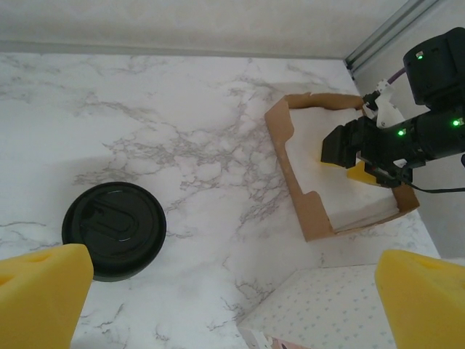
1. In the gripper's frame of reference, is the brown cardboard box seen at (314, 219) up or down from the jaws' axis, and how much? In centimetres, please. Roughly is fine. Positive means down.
17
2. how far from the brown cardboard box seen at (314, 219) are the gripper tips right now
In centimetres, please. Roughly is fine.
31
